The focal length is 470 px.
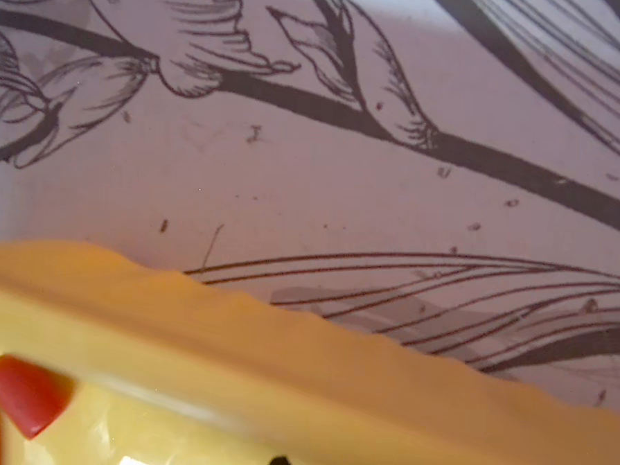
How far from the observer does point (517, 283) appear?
10.4cm

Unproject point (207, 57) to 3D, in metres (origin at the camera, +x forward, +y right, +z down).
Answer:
(0.110, -0.024, -0.039)

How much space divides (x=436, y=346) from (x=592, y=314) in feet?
0.11

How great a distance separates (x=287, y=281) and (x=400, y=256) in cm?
2.7

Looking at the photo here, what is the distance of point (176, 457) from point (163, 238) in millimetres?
50

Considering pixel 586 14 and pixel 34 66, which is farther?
pixel 34 66

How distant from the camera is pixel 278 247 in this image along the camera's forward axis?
0.366 ft

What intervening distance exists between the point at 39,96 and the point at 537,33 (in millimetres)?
119

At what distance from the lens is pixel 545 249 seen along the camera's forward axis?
0.335ft

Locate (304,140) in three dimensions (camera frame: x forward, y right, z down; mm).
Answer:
(109, -1, -20)

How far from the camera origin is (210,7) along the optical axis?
10.9cm

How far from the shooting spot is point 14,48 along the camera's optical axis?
11.8 centimetres

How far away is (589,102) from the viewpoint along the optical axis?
0.322 feet

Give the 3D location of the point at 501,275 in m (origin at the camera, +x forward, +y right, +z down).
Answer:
(0.104, 0.043, 0.009)

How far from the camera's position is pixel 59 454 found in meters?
0.12

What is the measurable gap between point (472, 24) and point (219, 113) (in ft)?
0.20

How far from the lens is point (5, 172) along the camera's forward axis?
12.1 centimetres

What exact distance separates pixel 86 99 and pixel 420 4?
8.2 centimetres

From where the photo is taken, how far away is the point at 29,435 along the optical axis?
11.2 cm
